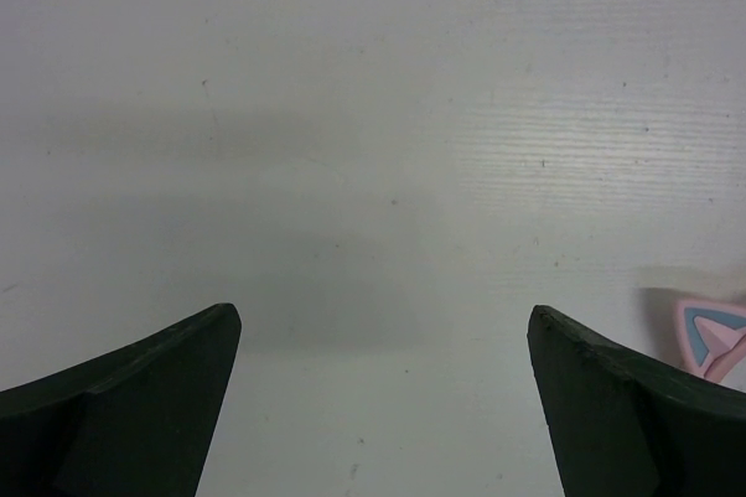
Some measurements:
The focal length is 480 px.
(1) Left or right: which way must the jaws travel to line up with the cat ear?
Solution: right
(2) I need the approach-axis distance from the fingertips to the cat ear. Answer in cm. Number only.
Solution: 5.1
